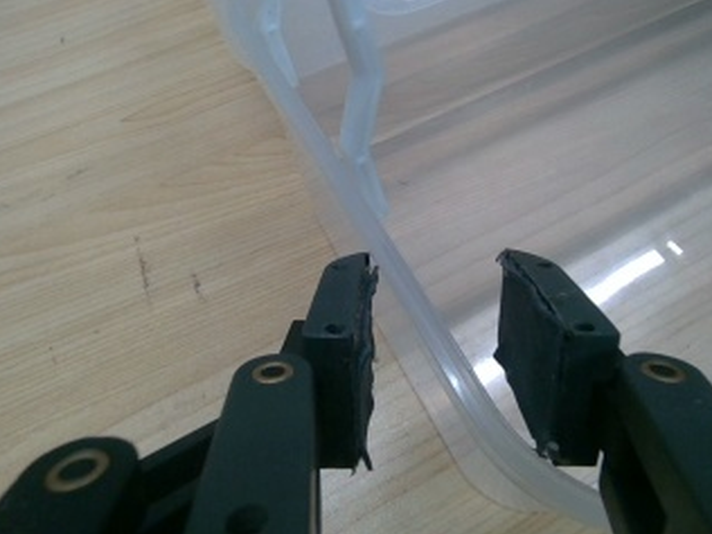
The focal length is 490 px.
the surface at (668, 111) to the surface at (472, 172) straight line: 4.3 inches
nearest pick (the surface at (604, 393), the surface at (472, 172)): the surface at (604, 393)
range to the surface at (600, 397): 2.9 inches
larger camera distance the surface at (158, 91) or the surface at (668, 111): the surface at (158, 91)
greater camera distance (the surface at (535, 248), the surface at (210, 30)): the surface at (210, 30)
